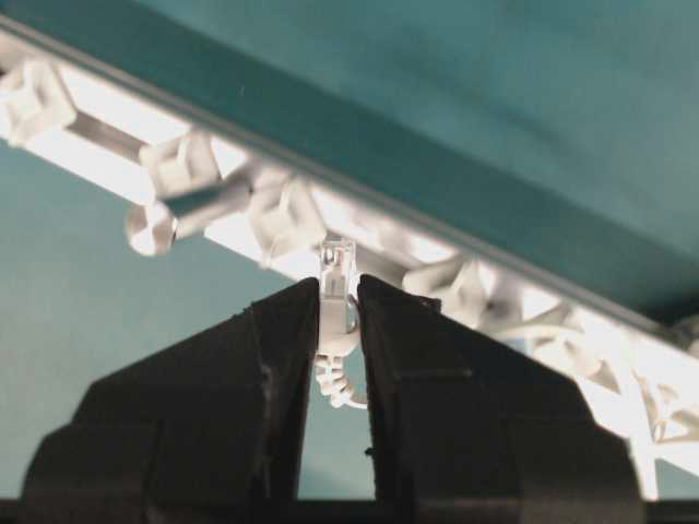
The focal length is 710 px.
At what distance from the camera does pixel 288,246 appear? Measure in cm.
19.7 centimeters

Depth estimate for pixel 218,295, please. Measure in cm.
24.3 centimeters

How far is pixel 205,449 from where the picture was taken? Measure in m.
0.073 meters

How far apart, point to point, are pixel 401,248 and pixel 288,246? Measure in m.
0.031 meters

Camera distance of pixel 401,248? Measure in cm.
19.6 centimeters

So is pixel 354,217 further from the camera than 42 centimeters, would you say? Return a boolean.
False

